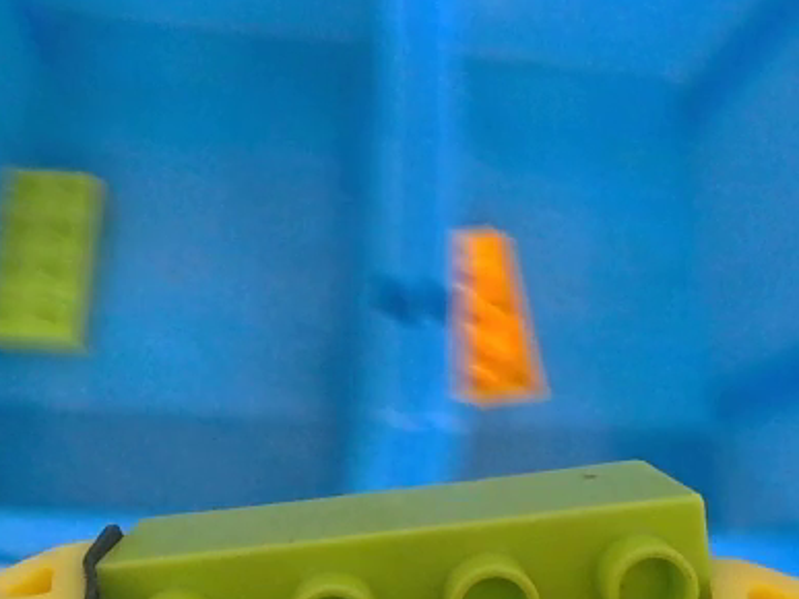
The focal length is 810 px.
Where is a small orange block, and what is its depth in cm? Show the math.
Pixel: (498, 370)
Endpoints: (487, 227), (501, 400)
Size in the image = √((501 - 487)² + (400 - 227)²) = 174 px
True size ≈ 6.7 cm
Depth = focal length · true size / size in the image = 810 · 6.7 / 174 = 31.2 cm
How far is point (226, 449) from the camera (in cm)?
29.3
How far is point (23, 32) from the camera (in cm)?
30.2
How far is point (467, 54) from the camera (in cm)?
35.9
